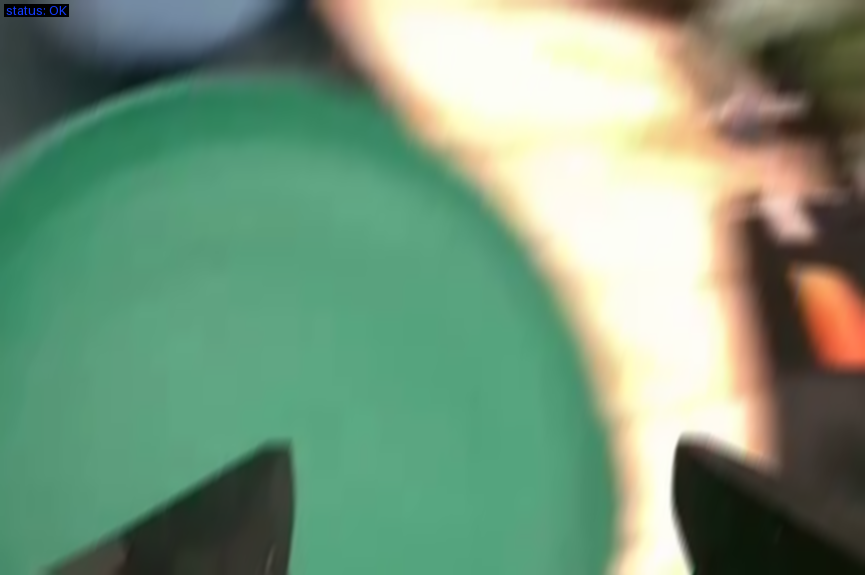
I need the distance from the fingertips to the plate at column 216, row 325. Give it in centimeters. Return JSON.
{"estimate_cm": 14.3}
